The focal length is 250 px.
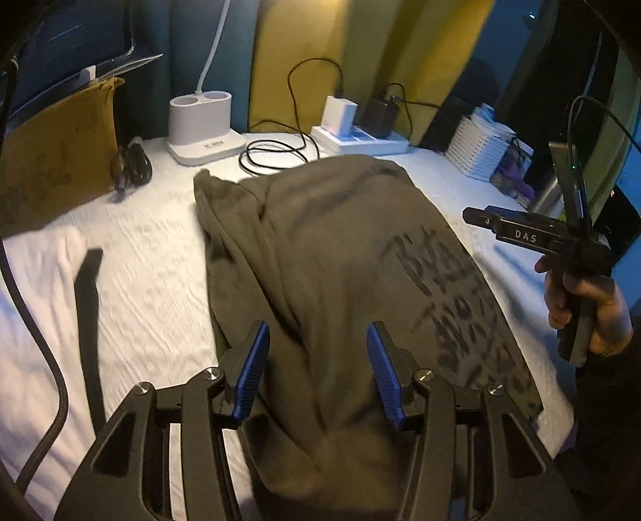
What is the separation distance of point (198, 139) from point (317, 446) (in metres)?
0.355

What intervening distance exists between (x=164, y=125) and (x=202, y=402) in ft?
1.241

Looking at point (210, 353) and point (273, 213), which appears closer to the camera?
point (210, 353)

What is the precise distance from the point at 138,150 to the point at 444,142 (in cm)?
58.4

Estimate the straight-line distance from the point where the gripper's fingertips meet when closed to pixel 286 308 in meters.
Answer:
0.033

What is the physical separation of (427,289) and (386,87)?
0.342 metres

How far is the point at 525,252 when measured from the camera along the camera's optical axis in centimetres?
31.5

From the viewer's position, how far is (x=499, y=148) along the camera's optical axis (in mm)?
378

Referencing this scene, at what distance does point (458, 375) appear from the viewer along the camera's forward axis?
0.144 meters

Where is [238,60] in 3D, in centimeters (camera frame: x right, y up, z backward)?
(-10.9, 27.7, -23.4)

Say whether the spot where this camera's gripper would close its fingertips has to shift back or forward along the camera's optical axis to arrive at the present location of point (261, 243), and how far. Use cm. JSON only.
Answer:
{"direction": "forward", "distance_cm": 5.2}

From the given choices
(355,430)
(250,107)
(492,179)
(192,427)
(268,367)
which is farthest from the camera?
(492,179)

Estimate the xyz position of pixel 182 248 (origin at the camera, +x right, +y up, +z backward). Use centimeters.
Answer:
(-11.4, 1.4, -18.3)

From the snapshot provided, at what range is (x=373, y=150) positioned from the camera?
0.368m

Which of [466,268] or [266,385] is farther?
[466,268]

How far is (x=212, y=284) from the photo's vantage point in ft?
0.539

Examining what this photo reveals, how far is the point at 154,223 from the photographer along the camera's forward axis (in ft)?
0.627

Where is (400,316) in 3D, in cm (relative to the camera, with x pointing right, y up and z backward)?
(5.7, -3.6, -16.6)

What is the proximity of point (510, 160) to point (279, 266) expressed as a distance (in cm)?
62.3

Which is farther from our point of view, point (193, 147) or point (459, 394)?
point (193, 147)

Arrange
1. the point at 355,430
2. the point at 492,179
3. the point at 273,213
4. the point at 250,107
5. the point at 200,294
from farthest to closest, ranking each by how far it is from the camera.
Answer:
the point at 492,179 > the point at 250,107 > the point at 273,213 > the point at 200,294 > the point at 355,430

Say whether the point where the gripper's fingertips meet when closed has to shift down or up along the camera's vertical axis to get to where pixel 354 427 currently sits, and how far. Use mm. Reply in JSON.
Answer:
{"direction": "down", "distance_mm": 54}

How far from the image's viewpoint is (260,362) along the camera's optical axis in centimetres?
9.9

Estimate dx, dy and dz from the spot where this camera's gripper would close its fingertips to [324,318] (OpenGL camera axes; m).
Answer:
(0.004, 0.002, -0.019)

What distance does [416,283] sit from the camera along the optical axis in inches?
7.57

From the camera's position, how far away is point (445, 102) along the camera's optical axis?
365mm

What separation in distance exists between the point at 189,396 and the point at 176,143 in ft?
1.056
